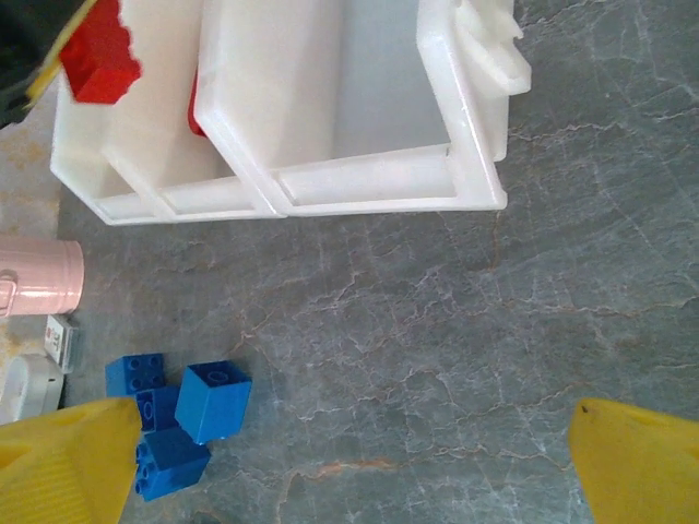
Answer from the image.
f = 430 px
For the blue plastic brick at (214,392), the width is 43 millimeters.
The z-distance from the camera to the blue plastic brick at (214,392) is 263 millimeters.
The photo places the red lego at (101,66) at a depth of 172 millimeters.
